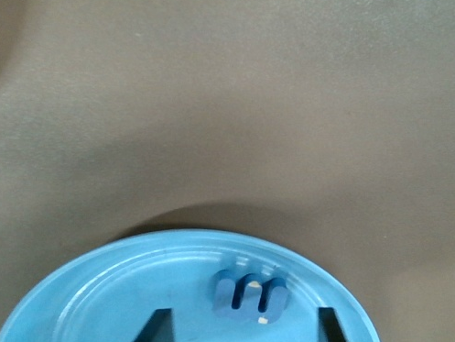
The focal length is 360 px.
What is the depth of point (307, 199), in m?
0.177
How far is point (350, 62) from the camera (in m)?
0.159
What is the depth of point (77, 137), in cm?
15.9
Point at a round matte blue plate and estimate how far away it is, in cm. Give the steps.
Position in the image: (92, 306)
Edges: (7, 320), (370, 320)
Size in pixels = 370 - 7 = 363 px
Real size ≈ 16.5 cm
Distance = focal length · real size / size in pixels = 360 · 16.5 / 363 = 16.4 cm
